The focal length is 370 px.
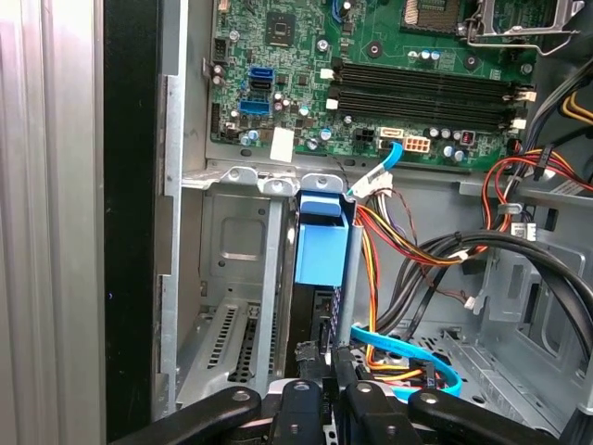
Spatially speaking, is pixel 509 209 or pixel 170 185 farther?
pixel 509 209

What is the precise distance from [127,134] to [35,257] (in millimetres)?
256

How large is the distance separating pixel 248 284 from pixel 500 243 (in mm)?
199

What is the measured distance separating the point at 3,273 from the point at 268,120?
0.878 feet

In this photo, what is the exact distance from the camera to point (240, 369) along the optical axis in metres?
0.220

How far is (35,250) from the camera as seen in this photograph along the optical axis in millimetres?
315

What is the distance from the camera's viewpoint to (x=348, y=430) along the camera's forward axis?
104 millimetres

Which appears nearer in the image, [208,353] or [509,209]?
[208,353]

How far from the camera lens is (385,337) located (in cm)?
21.6

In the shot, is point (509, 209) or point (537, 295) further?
point (537, 295)

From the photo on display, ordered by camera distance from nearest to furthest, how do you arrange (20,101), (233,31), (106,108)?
(106,108) → (233,31) → (20,101)

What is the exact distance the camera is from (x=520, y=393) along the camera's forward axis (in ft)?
0.837

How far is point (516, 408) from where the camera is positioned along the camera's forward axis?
223 mm

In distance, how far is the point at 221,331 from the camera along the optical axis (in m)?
0.266

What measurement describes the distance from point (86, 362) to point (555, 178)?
1.395 feet

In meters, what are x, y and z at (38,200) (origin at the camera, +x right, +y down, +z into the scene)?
(-0.219, -0.022, 0.307)

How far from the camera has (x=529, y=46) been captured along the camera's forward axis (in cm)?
26.2

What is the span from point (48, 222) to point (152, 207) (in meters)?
0.235

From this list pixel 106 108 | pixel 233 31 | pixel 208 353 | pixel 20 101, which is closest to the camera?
pixel 106 108

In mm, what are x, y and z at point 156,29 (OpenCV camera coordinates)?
(-49, -69, 126)

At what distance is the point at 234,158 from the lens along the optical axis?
0.976 feet

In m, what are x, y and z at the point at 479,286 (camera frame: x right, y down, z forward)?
(0.164, 0.054, 0.327)

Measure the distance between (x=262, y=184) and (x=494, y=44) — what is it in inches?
9.15
